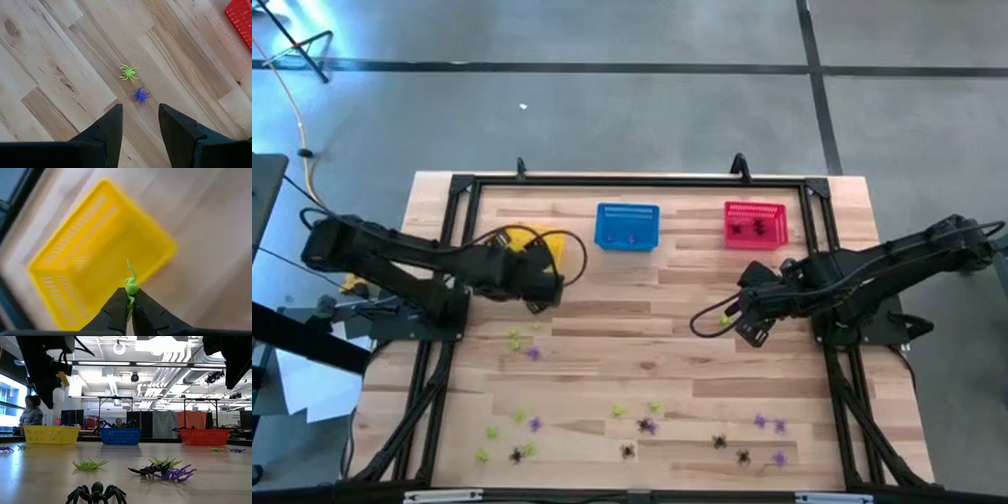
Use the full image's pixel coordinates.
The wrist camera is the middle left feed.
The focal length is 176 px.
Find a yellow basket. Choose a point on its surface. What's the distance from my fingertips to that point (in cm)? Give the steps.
Where the fingertips would meet: at (129, 297), depth ≈ 11.0 cm
Yellow basket: at (101, 276), depth ≈ 24.1 cm
Forward = object depth - fingertip depth = 24.1 - 11.0 = 13.1 cm
Right of the fingertips ≈ -2.7 cm
Down from the fingertips ≈ -0.6 cm
Total distance = √(forward² + right² + down²) = √(13.1² + (-2.7)² + (-0.6)²) = 13.4 cm
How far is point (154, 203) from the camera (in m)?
0.219
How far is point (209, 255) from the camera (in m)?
0.189
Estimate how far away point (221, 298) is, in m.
0.182
